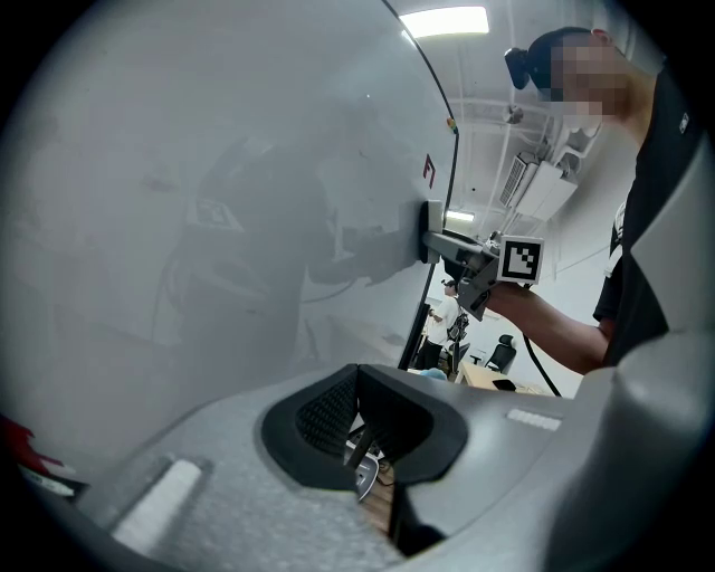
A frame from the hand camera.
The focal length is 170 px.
Q1. what is distance of the spot at pixel [396, 280] to the camera
Answer in a sentence.
A1. Seen from the camera, the spot at pixel [396, 280] lies at a depth of 28.0 cm.

Q2. Need the camera-distance difference: the spot at pixel [469, 269] minus the spot at pixel [244, 174]. Answer in a sentence.
A2. Seen from the camera, the spot at pixel [469, 269] lies further off than the spot at pixel [244, 174] by about 16.6 cm.

Q3. Out of the spot at pixel [207, 236] and the spot at pixel [501, 345], which one is the farther away? Answer in a sentence.
A3. Between the spot at pixel [207, 236] and the spot at pixel [501, 345], the object deeper in the scene is the spot at pixel [501, 345].

Q4. What distance separates the spot at pixel [426, 220] from the camera? Answer in a sentence.
A4. The camera is separated from the spot at pixel [426, 220] by 29.2 cm.

Q5. Quick one: depth of the spot at pixel [292, 154]? Answer in a sentence.
A5. From where the picture was taken, the spot at pixel [292, 154] is about 11.7 cm away.

Q6. Next, the distance between the spot at pixel [501, 345] and the spot at pixel [469, 269]. Answer in a sentence.
A6. A straight line from the spot at pixel [501, 345] to the spot at pixel [469, 269] would be 358.4 cm long.

